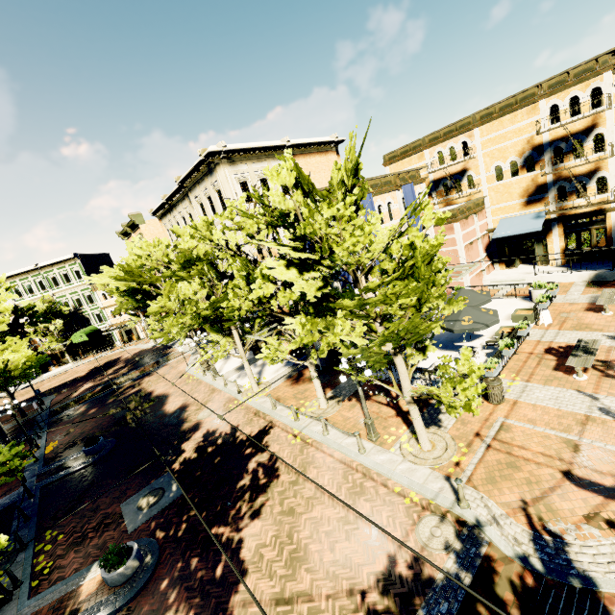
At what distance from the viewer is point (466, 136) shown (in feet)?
76.9

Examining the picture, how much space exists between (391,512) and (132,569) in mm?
7883

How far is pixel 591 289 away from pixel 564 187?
7.34m

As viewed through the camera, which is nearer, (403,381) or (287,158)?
(287,158)

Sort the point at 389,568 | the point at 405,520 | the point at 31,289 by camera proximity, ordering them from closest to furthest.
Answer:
the point at 389,568, the point at 405,520, the point at 31,289

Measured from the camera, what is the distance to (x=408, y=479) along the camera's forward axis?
959cm

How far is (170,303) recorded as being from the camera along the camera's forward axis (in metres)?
22.5

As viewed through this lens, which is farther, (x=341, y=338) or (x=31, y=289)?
(x=31, y=289)

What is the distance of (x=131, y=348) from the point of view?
141 feet

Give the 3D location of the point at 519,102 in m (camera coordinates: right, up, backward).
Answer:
(14.12, 13.67, -20.48)

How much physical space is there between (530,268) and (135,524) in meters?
28.4

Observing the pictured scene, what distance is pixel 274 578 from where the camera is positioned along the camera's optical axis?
8141mm

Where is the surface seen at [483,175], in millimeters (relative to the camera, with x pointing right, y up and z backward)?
(13431, 10064, -23422)

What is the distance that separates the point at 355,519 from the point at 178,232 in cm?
1413

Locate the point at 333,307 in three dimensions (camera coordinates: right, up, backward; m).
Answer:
(0.87, -0.02, -10.08)

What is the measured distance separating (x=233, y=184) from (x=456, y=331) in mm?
15439

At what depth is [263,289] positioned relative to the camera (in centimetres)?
855

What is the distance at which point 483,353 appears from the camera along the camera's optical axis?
15.2 m

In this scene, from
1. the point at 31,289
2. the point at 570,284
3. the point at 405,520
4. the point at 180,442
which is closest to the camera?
the point at 405,520

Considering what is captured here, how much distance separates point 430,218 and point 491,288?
59.2ft

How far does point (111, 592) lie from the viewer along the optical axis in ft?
29.5

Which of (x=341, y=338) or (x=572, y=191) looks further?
(x=572, y=191)

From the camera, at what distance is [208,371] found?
22.5 meters
